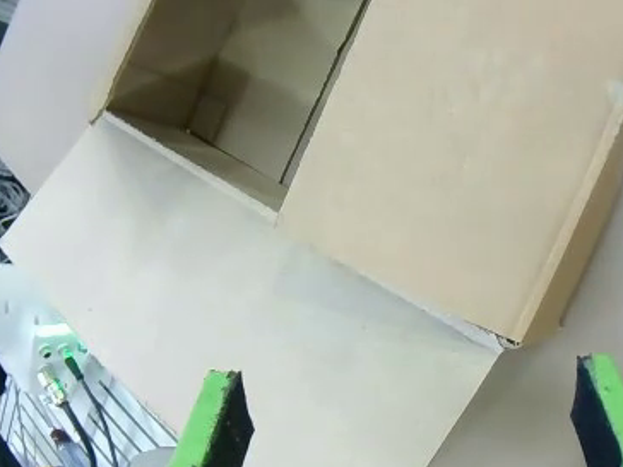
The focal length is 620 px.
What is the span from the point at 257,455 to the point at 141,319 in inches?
4.38

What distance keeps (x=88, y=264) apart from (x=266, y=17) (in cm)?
24.8

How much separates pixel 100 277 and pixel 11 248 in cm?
10.2

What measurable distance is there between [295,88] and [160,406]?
0.260m

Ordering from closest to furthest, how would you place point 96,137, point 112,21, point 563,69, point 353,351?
point 563,69
point 353,351
point 96,137
point 112,21

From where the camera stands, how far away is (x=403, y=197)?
0.865 ft

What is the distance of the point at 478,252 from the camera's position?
0.256 m

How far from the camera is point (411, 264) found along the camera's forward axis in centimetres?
26.4

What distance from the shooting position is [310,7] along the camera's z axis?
0.466 m

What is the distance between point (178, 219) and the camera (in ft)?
1.221

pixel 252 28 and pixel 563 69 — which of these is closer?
pixel 563 69

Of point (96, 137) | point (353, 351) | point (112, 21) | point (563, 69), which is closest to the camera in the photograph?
point (563, 69)

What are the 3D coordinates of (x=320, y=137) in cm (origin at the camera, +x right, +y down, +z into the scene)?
(0.4, -4.3, 27.4)

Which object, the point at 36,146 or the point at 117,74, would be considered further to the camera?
the point at 36,146

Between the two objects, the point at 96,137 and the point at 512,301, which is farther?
the point at 96,137

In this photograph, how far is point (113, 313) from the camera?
0.361 metres

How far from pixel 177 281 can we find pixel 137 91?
19.3cm

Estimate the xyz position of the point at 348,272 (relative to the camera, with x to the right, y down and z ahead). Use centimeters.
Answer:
(1.8, 2.0, 31.2)

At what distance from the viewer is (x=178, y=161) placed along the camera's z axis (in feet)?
1.271

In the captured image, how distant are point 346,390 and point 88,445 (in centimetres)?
60.0

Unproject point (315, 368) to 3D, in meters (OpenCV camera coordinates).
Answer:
(0.001, 0.066, 0.297)

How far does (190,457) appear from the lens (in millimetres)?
106

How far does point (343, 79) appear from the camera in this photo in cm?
26.9
